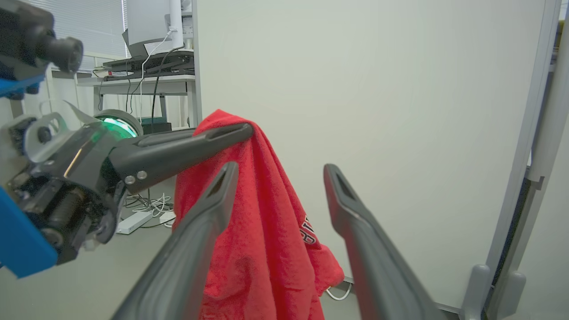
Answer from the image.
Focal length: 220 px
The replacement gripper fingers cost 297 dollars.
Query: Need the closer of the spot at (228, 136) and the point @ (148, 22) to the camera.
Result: The spot at (228, 136)
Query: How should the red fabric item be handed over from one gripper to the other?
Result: Close the second gripper firmly on the fabric before the first one lets go, so it doesn't fall.
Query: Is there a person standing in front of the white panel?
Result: No, nobody is standing in front of the panel.
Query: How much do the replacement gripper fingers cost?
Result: The replacement gripper fingers cost 297 dollars.
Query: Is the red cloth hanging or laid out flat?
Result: Hanging from a gripper
